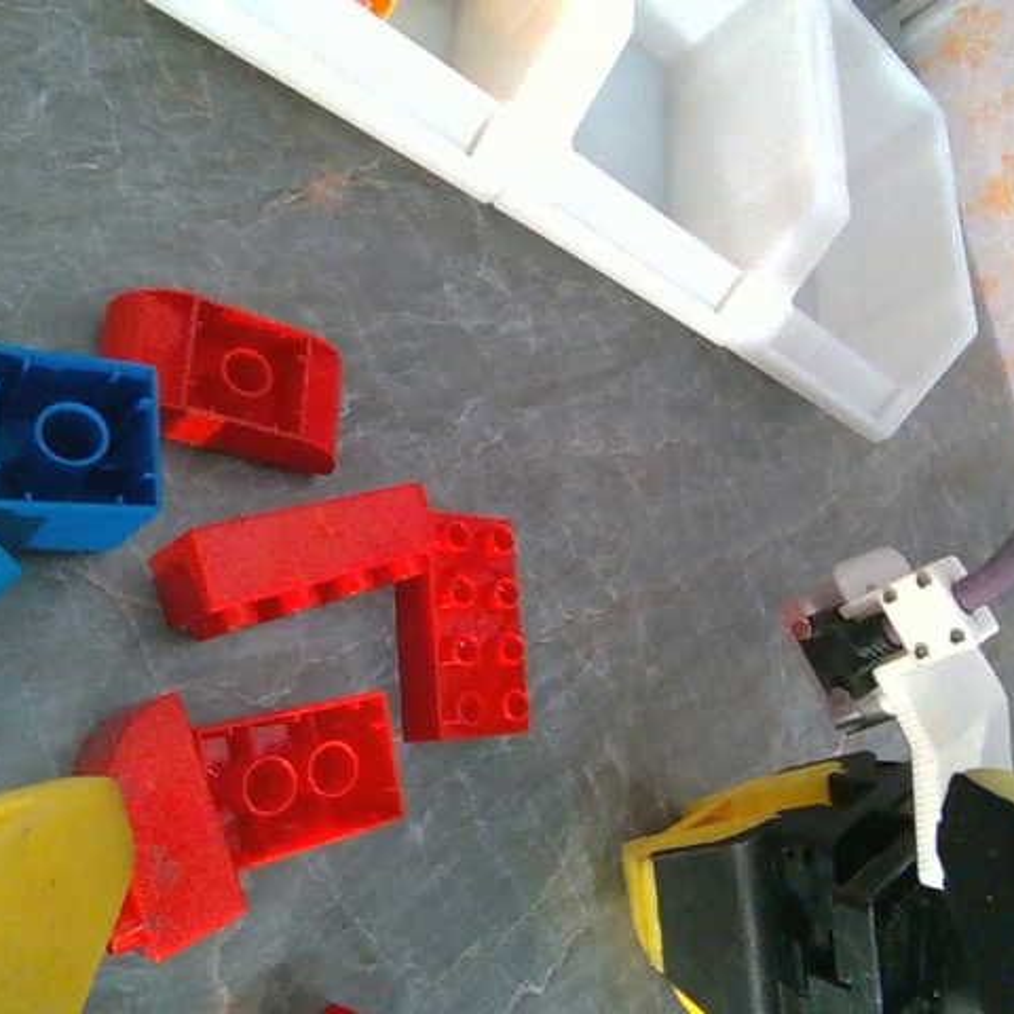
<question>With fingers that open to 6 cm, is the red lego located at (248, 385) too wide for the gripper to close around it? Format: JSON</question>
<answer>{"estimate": false}</answer>
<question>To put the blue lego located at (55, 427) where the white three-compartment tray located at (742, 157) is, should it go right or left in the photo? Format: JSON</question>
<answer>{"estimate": "right"}</answer>
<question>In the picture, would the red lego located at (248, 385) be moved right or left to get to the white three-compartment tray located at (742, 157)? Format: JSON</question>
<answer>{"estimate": "right"}</answer>
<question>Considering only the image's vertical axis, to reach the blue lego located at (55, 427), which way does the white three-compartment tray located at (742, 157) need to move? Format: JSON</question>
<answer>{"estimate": "down"}</answer>
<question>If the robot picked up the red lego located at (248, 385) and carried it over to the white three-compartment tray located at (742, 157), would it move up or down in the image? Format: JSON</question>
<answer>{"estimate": "up"}</answer>
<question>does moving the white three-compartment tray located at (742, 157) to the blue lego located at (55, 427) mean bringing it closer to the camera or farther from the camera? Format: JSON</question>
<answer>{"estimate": "closer"}</answer>
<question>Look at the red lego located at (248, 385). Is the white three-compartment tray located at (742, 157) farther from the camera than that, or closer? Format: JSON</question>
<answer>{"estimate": "farther"}</answer>
